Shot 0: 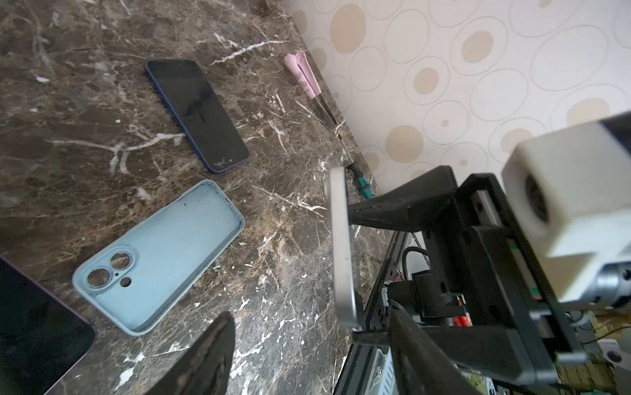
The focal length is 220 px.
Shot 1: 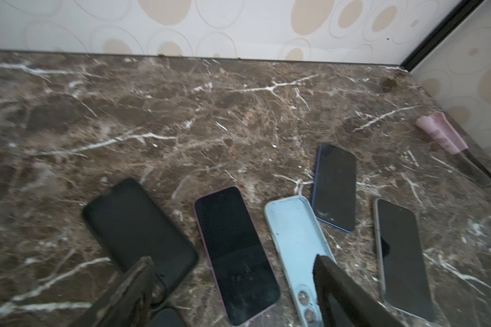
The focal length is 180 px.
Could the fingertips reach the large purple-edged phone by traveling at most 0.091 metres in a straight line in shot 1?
no
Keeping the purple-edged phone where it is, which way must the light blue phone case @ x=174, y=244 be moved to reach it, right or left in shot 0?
left
